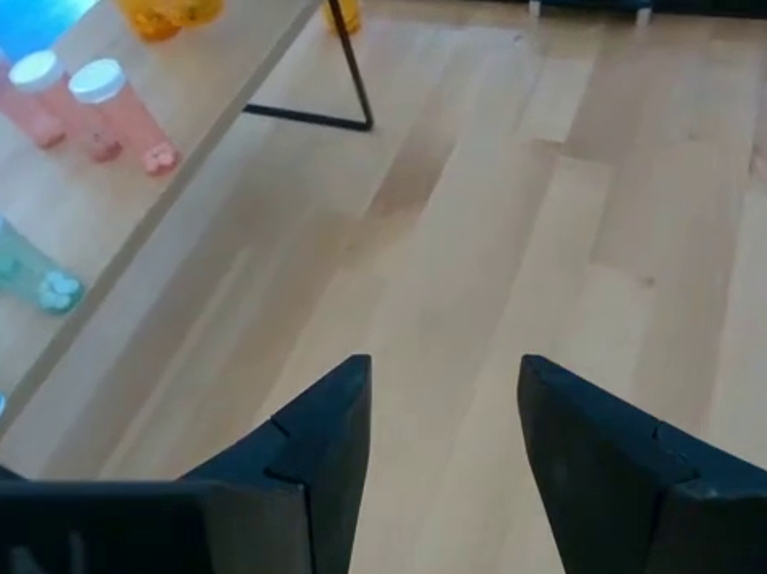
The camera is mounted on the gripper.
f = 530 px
Side of the white cap seen at (97,80) with respect to the end effector: left or right?
Left
Should the arm shift up or down, in the image from its camera, to be aimed at the white cap seen at (97,80)?
Up
How far ahead of the fingertips, along the gripper's axis, is the white cap seen at (97,80)?
18.3 centimetres
